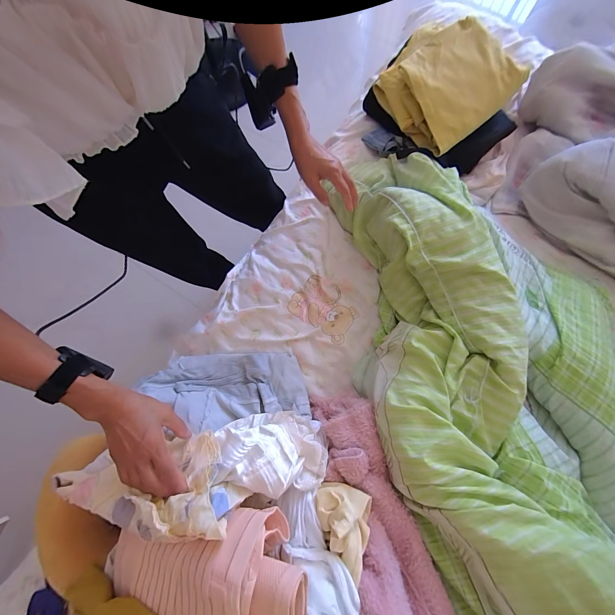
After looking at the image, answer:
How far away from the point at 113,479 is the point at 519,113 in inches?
42.51

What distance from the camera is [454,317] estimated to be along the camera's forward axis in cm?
47.5

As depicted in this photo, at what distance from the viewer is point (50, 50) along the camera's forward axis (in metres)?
0.192

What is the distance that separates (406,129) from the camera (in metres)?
0.610

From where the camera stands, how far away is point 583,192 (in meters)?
0.555

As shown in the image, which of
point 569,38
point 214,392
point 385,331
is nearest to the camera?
point 214,392

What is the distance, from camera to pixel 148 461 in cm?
35.6

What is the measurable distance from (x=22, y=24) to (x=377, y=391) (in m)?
0.526

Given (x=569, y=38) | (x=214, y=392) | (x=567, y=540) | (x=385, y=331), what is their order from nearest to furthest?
(x=567, y=540) < (x=214, y=392) < (x=385, y=331) < (x=569, y=38)

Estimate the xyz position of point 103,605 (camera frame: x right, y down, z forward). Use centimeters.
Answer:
(-26.0, 38.1, 36.0)

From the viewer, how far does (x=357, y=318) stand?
0.599 meters

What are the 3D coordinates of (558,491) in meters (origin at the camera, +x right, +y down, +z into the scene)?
(0.365, 0.268, 0.404)

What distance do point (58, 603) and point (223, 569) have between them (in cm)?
39.2

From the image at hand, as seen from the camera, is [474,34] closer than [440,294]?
No

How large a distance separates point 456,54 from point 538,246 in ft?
1.431

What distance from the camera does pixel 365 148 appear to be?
0.672m

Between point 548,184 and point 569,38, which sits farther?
point 569,38

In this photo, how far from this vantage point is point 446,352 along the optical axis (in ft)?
1.540

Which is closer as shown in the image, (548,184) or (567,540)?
(567,540)

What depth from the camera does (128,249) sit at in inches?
25.28

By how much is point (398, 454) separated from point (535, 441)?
0.228m

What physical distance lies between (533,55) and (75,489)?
1.324 meters

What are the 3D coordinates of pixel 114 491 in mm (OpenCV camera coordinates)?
(-258, 247, 378)
